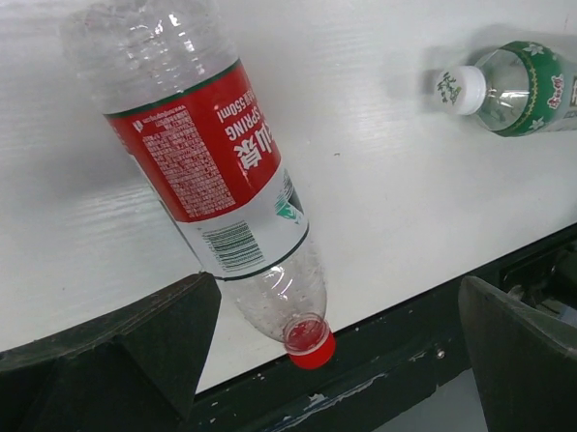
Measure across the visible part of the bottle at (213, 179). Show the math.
Actual size ≈ 5.7 cm
Opposite edges: (167, 208), (274, 142)
Size in pixels = sqrt((274 - 167)^2 + (208 - 142)^2) = 126 px
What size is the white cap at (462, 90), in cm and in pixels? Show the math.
Actual size ≈ 3.2 cm
Opposite edges: (435, 90), (485, 90)
Size in pixels = 485 - 435 = 50 px
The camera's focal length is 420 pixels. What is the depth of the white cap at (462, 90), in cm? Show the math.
Distance from the camera = focal length * actual size / size in pixels = 420 * 3.2 / 50 = 26.9 cm
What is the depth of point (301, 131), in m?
0.260
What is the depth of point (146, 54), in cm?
15.2
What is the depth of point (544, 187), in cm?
42.4
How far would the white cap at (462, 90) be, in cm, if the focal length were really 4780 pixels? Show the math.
Distance from the camera = focal length * actual size / size in pixels = 4780 * 3.2 / 50 = 305.9 cm
